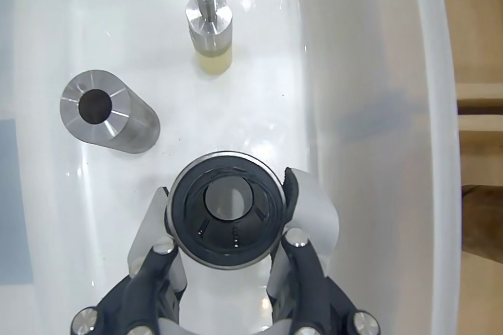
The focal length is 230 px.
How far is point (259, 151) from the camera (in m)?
0.165
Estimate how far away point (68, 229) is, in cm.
16.6
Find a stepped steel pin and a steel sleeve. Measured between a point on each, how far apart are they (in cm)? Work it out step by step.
Stepped steel pin: pixel (210, 27), depth ~ 11.6 cm
Steel sleeve: pixel (109, 114), depth ~ 11.9 cm
Difference across the image ~ 6.9 cm
Depth difference = 11.9 - 11.6 = 0.3 cm
Total distance = sqrt(difference across the image**2 + depth difference**2) = sqrt(6.9**2 + 0.3**2) = 6.9 cm
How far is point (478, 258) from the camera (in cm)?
16.7
